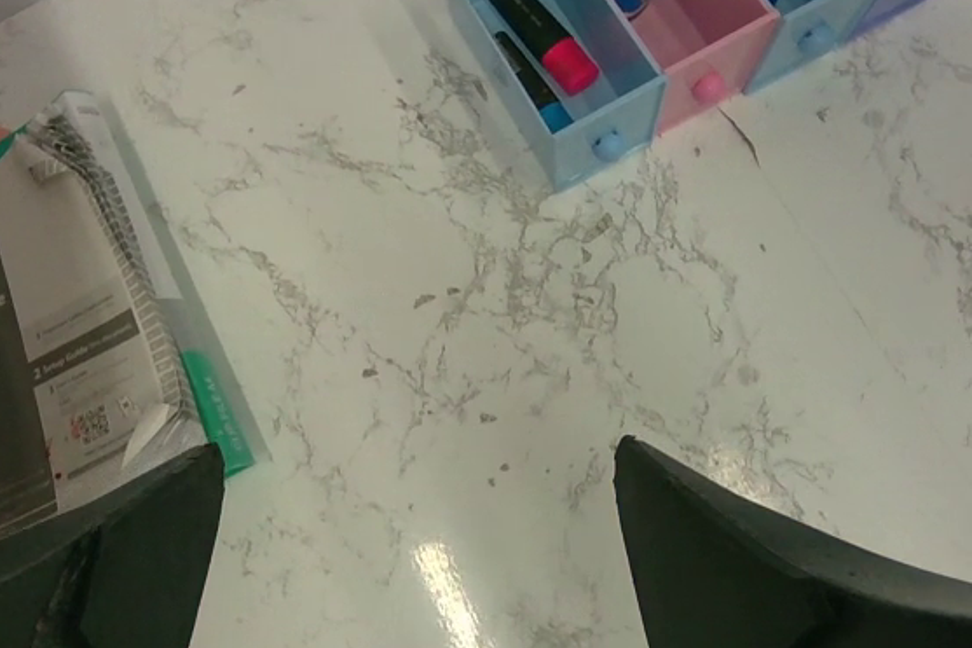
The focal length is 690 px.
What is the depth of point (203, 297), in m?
0.50
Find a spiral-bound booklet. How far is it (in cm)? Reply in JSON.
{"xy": [47, 334], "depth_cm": 45.0}
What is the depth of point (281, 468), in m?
0.46
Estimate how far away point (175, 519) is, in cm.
12.1
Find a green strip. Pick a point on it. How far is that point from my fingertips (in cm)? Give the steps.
Where the fingertips would meet: at (415, 456), depth ≈ 14.9 cm
Green strip: at (217, 413), depth ≈ 43.6 cm
Ahead = object depth - fingertip depth = 43.6 - 14.9 = 28.7 cm
Right of the fingertips ≈ -13.0 cm
Down from the fingertips ≈ 0.8 cm
Straight-line distance = √(ahead² + right² + down²) = √(28.7² + (-13.0)² + 0.8²) = 31.5 cm
